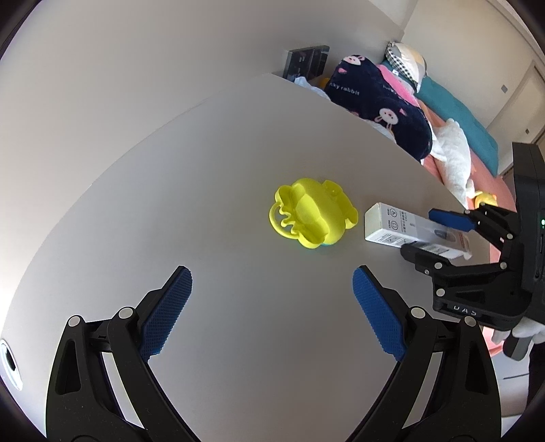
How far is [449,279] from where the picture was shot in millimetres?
113

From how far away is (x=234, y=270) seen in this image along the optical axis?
0.145 m

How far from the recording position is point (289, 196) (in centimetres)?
15.1

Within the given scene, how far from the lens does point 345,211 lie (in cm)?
16.9

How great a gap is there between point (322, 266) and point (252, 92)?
23.7 centimetres

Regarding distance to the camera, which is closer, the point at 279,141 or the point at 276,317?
the point at 276,317

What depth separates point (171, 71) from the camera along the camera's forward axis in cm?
15.5

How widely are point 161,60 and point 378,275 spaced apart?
0.918 ft

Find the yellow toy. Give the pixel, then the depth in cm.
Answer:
[310,213], 14.5 cm

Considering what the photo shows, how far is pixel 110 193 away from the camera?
15.0 centimetres

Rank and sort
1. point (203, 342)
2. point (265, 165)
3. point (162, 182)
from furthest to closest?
1. point (265, 165)
2. point (162, 182)
3. point (203, 342)

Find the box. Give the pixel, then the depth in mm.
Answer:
(399, 226), 159 mm

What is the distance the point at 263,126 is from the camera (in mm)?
220

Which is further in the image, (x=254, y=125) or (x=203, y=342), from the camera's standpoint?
(x=254, y=125)

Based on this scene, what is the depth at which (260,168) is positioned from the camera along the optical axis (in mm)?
192

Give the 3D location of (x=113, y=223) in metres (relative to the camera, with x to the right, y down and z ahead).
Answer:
(-0.135, 0.006, 0.140)

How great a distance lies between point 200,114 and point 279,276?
7.72 inches

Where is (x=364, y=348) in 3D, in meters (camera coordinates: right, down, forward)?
(0.072, 0.104, 0.131)

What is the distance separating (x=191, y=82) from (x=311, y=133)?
0.153 metres
